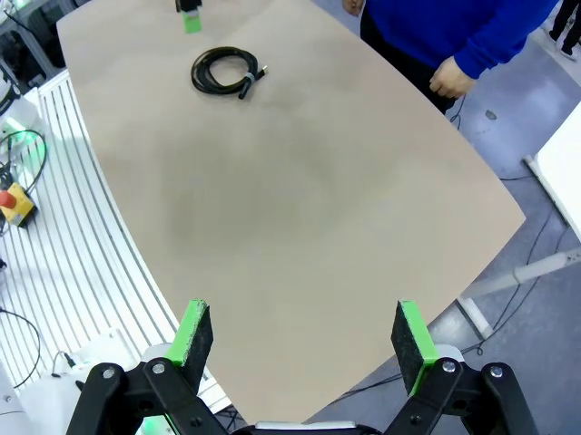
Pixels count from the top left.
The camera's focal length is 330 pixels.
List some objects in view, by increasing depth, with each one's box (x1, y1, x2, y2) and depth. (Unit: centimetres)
1. white table: [458, 103, 581, 338], 56.7 cm
2. coiled black cable: [191, 46, 267, 100], 56.8 cm
3. white table: [0, 70, 231, 411], 59.5 cm

